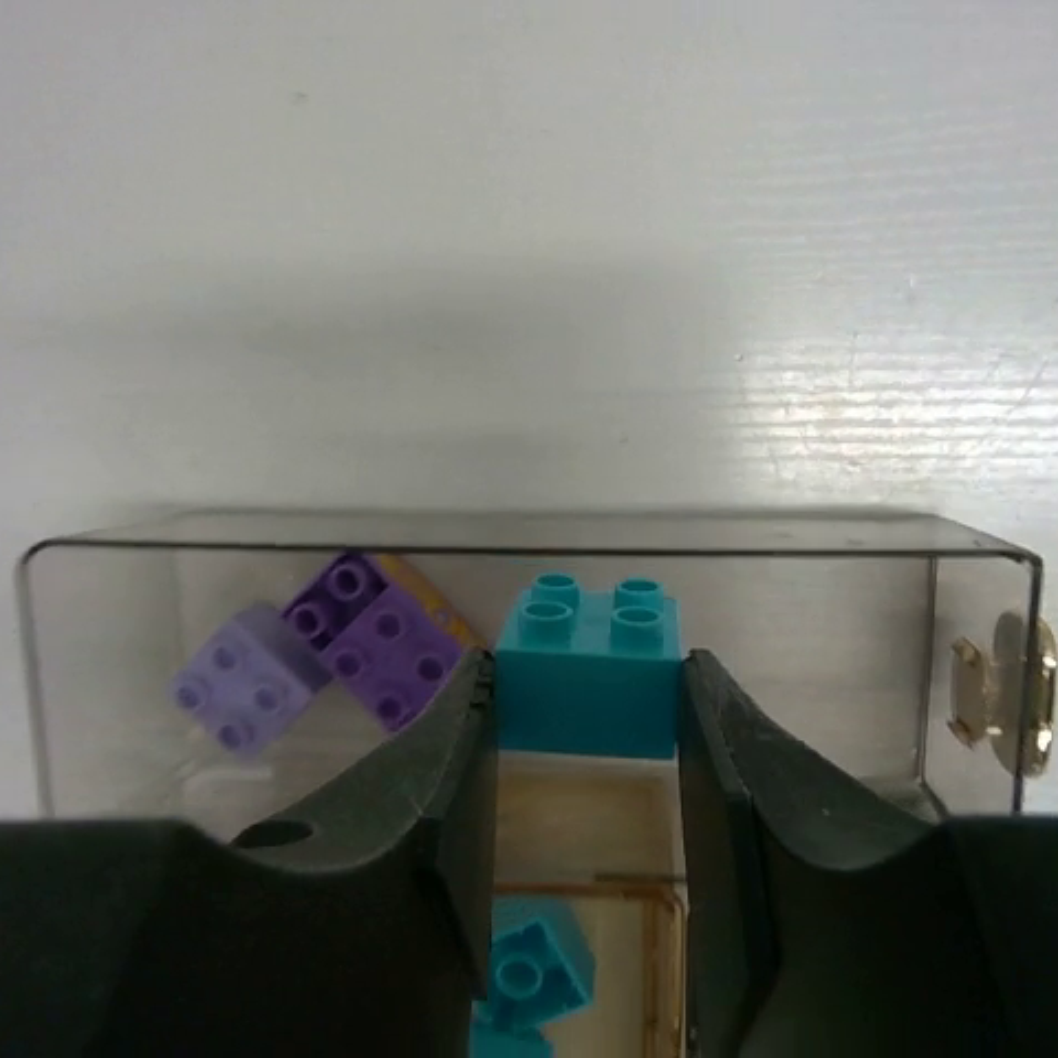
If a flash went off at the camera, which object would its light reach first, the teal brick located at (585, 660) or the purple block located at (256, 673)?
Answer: The teal brick
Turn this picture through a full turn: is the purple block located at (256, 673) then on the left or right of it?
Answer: Left
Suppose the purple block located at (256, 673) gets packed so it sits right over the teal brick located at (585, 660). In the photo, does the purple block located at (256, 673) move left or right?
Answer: Right
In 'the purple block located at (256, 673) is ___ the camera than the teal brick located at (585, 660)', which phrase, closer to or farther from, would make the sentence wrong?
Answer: Closer to
